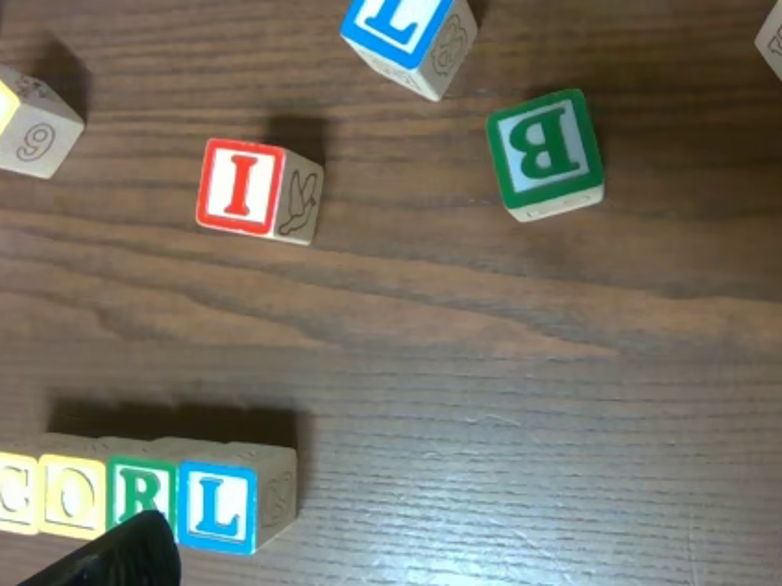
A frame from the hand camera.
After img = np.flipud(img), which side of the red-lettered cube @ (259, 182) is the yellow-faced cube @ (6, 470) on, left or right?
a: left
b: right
a
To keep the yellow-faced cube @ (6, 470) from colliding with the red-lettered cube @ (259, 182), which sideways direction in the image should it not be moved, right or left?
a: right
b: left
a
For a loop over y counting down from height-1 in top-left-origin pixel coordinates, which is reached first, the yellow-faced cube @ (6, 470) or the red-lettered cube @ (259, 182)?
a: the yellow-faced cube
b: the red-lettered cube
a
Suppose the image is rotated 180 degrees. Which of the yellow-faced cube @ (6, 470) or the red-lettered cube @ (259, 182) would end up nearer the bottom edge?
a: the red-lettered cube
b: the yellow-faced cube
a
